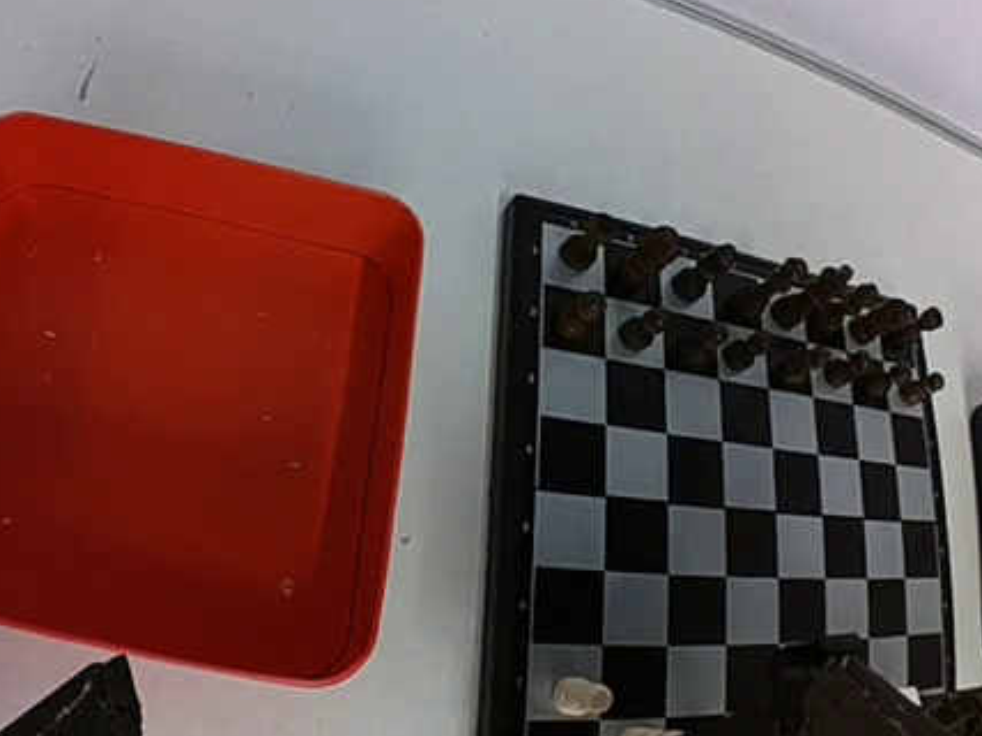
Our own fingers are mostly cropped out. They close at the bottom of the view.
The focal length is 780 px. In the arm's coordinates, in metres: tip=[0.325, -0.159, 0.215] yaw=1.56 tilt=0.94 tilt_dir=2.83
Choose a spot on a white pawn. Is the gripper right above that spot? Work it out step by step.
White pawn: pixel (580, 698)
Going straight down, the gripper lands at: (292, 680)
Gap right in the image: about 0.116 m
Gap up in the image: about -0.008 m
Image right, in the arm's axes = (cos(yaw), sin(yaw)) = (cos(1.56), sin(1.56)) = (0.011, 1.000)
Image up, in the arm's axes = (-sin(yaw), cos(yaw)) = (-1.000, 0.011)
Move = gap right * image right + gap up * image up = 0.116 * (0.011, 1.000) + (-0.008) * (-1.000, 0.011) = (0.009, 0.116) m
Target = tip + move = (0.325, -0.159) + (0.009, 0.116) = (0.334, -0.043) m
Length of the move = sqrt(0.009^2 + 0.116^2) = 0.116 m
Lined up (within 0.02 m)? 0.116 >= 0.02, so no
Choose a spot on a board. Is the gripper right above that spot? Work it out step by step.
Board: pixel (693, 520)
Going straight down, the gripper lands at: (292, 680)
Gap right in the image: about 0.178 m
Gap up in the image: about 0.067 m
Image right, in the arm's axes = (cos(yaw), sin(yaw)) = (cos(1.56), sin(1.56)) = (0.011, 1.000)
Image up, in the arm's axes = (-sin(yaw), cos(yaw)) = (-1.000, 0.011)
Move = gap right * image right + gap up * image up = 0.178 * (0.011, 1.000) + 0.067 * (-1.000, 0.011) = (-0.065, 0.179) m
Target = tip + move = (0.325, -0.159) + (-0.065, 0.179) = (0.260, 0.020) m
Length of the move = sqrt((-0.065)^2 + 0.179^2) = 0.190 m
Lined up (within 0.02 m)? 0.190 >= 0.02, so no
